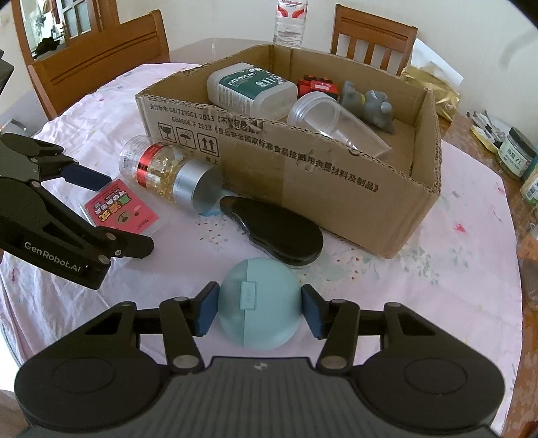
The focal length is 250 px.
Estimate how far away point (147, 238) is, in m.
0.17
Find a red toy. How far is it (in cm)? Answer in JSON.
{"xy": [315, 86], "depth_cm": 26.8}
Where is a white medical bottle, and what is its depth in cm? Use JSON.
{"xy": [249, 87], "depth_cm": 21.7}
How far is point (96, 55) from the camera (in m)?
0.40
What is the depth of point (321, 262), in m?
0.18
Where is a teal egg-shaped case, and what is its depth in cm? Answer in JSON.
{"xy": [259, 303], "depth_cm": 12.7}
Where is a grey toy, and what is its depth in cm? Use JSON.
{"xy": [370, 104], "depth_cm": 24.4}
